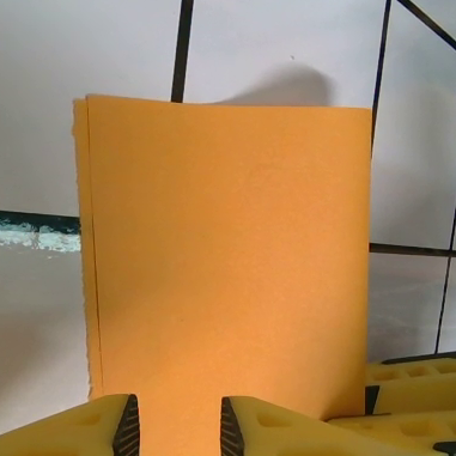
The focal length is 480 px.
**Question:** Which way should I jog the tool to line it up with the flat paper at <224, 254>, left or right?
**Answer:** right

